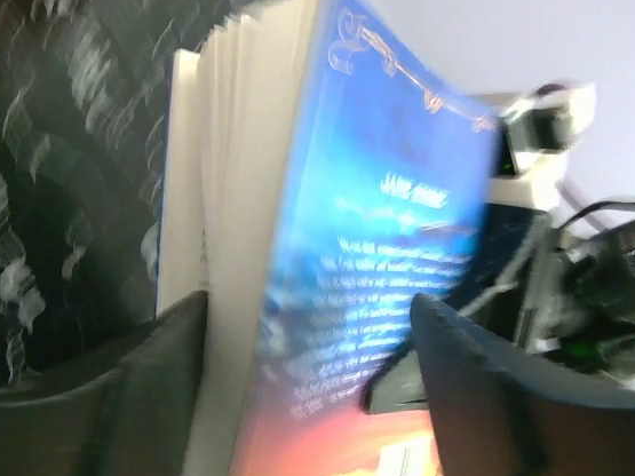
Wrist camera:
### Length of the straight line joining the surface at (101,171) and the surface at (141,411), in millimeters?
201mm.

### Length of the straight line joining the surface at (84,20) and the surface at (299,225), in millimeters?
234mm.

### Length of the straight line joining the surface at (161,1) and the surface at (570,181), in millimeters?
635mm.

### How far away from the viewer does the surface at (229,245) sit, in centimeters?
13.4cm.

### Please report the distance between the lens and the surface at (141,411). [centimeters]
9.0cm.

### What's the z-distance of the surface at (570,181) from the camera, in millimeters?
696mm.

